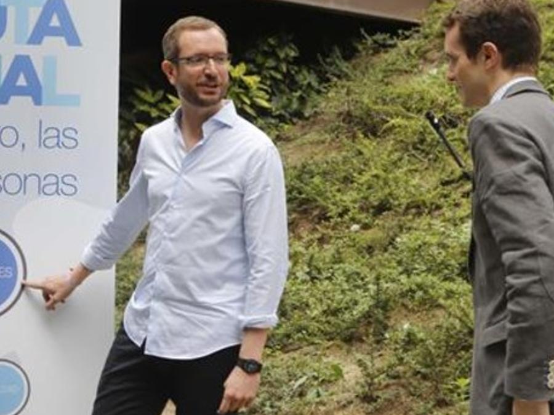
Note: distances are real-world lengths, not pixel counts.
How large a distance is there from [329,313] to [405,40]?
14.1 ft

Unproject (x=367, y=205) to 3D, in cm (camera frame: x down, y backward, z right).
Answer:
(-2, -851, 56)

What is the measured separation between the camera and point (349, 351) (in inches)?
270

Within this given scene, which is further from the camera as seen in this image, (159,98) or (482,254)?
(159,98)

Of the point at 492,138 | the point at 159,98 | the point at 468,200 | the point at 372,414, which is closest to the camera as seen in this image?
the point at 492,138

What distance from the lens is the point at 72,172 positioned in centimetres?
450

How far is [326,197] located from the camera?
28.6ft

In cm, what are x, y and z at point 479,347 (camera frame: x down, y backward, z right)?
(33, -322, 47)

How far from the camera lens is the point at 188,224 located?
403 centimetres

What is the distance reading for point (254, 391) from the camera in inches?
156

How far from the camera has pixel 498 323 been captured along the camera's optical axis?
3.14 m

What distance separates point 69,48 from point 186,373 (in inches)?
46.7

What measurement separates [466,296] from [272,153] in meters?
3.13

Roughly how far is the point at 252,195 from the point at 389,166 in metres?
4.91

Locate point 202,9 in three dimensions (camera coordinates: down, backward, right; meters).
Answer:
(-1.66, -11.41, -0.62)

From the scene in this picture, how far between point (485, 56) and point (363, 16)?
8.02m

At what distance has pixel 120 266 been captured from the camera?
849 cm

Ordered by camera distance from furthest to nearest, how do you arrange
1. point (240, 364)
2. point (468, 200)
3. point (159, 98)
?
point (159, 98) → point (468, 200) → point (240, 364)

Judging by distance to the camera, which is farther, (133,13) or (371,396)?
(133,13)

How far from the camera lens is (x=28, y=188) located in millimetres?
4480

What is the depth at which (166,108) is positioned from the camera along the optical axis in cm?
1033

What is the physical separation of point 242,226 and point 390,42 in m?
7.17

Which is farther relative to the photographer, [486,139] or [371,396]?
[371,396]
